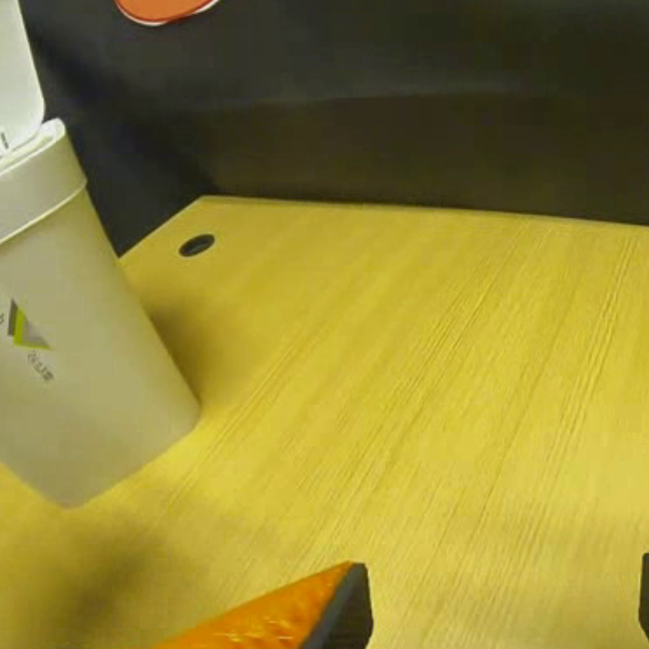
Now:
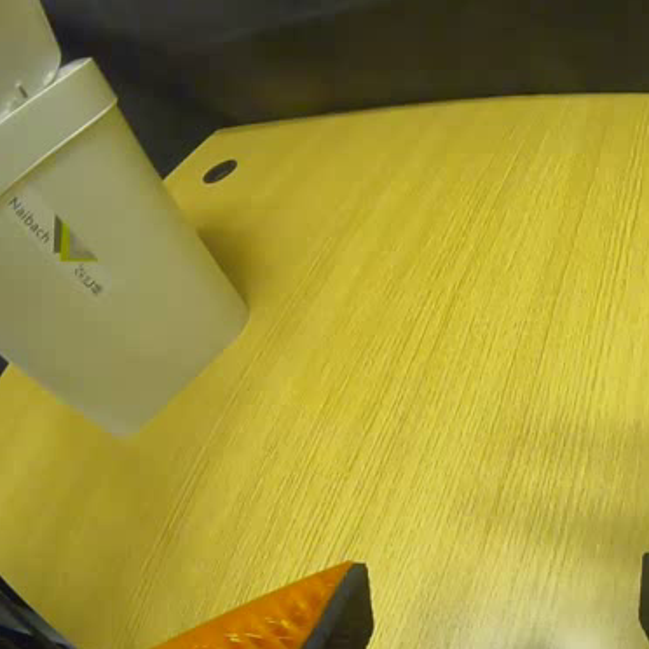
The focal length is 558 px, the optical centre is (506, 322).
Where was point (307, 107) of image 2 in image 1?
[293, 189]
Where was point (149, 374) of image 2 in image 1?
[95, 459]
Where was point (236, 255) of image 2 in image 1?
[196, 350]
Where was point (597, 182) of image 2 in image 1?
[567, 317]
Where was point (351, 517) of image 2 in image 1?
hidden
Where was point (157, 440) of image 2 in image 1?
[97, 523]
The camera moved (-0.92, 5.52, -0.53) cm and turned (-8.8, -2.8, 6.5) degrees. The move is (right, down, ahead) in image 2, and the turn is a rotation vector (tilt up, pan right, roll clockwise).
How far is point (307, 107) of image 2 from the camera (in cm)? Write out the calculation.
In image 1: (293, 189)
Lens distortion: too large to triangulate
Estimated depth ≈ 67.0 cm
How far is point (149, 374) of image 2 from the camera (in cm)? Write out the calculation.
In image 1: (95, 459)
Lens distortion: too large to triangulate
Estimated depth ≈ 37.6 cm
